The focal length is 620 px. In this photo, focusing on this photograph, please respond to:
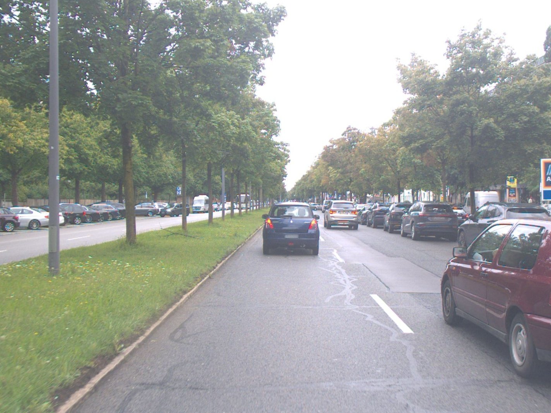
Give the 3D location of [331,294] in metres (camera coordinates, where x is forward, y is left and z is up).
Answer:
(10.44, -0.93, -1.41)

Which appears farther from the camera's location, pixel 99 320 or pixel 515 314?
pixel 99 320

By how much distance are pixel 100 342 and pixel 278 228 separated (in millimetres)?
11787

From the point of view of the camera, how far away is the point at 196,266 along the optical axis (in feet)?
42.8

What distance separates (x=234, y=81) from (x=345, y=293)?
309 inches

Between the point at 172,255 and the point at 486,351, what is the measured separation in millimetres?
9883

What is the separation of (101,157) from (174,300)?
52.6 meters

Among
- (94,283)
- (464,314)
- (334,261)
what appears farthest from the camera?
(334,261)

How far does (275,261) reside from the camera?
16487 mm

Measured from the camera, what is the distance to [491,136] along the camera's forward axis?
24062 millimetres

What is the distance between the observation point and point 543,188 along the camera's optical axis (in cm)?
1973

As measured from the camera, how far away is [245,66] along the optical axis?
1501 cm

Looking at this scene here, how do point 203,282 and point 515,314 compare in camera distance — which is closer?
point 515,314

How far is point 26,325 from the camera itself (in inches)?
252

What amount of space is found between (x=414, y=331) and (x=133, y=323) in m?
3.30

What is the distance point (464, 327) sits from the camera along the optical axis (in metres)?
7.50

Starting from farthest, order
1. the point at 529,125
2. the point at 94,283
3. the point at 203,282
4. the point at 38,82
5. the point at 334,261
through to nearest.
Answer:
the point at 529,125 → the point at 334,261 → the point at 38,82 → the point at 203,282 → the point at 94,283

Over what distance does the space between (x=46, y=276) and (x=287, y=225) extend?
8033 millimetres

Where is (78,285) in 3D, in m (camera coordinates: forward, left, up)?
(9.94, 3.08, -1.17)

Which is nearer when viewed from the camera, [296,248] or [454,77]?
[296,248]

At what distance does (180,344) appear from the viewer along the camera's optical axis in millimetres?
6852

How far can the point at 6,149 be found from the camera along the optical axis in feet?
132

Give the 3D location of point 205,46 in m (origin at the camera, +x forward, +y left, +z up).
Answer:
(12.99, 1.44, 3.17)
